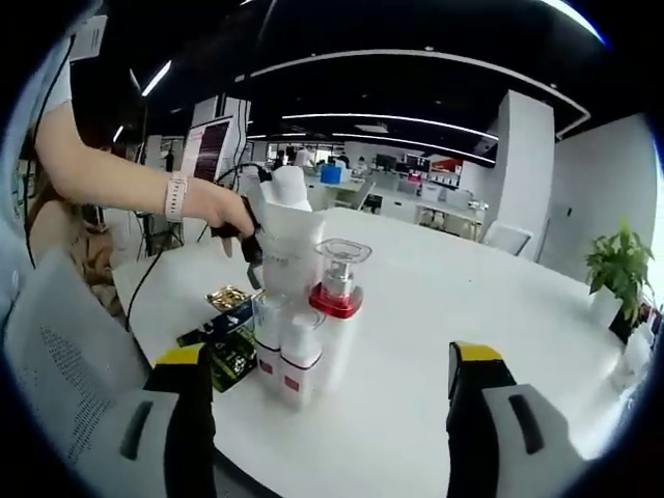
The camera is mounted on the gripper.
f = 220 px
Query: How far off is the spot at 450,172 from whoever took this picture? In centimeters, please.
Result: approximately 436.1cm
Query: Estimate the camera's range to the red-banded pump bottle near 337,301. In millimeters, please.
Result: approximately 157mm
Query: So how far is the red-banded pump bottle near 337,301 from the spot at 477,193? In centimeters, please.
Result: approximately 538.7cm
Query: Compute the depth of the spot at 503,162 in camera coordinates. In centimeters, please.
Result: approximately 182.1cm
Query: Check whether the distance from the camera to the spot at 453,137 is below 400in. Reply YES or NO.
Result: YES
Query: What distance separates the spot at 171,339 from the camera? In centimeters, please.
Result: approximately 22.0cm
